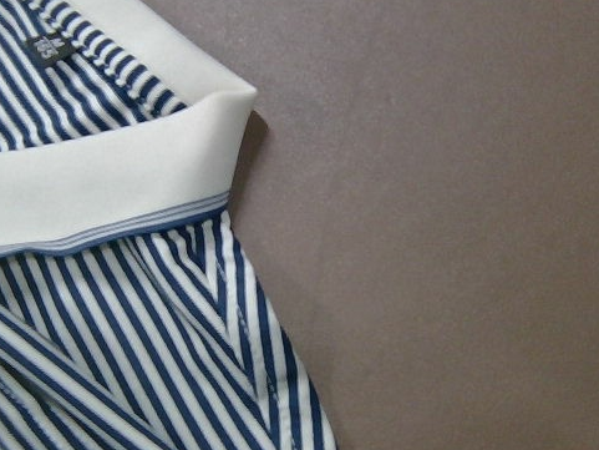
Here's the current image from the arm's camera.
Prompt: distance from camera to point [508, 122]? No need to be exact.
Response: 187 millimeters.

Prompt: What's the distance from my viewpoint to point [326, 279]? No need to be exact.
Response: 178 millimeters.

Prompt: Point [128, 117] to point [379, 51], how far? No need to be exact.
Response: 89 millimeters.

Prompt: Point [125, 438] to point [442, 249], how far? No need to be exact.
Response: 109 millimeters.

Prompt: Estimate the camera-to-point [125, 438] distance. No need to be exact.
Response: 162 millimeters.

